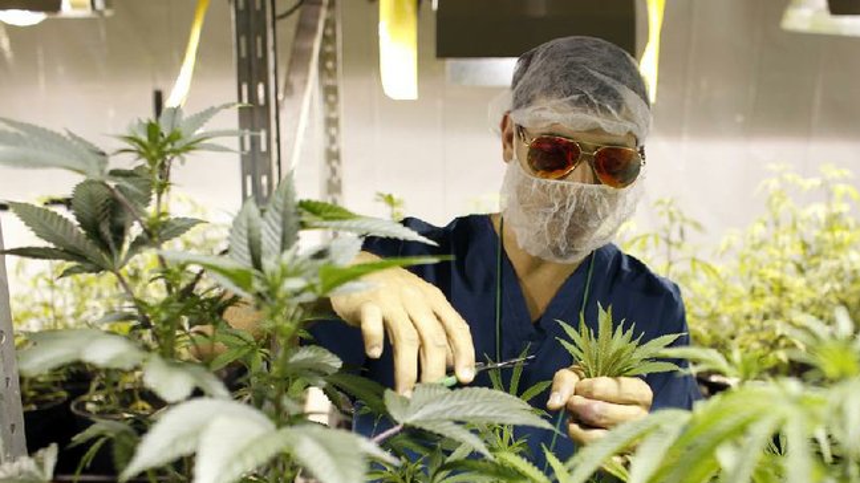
> Point (x=248, y=43) from the white face mask seen at (x=563, y=214), distance (m)?
My estimate is 0.48 m.
> Tell me how far into the scene point (x=625, y=292) sits, measured from the camera. Give it in m.
I'd say 1.39 m.
> Distance of the man seen at (x=534, y=256) relative to the sunglasses seen at (x=575, y=151) (m)?
Around 0.21 m, point to point.
> distance camera the white face mask seen at (x=563, y=214)
Give it in m.
The white face mask seen at (x=563, y=214) sits about 1.32 m away.
> Find the distance between the man and the camera. Give it in m.
1.41 m.
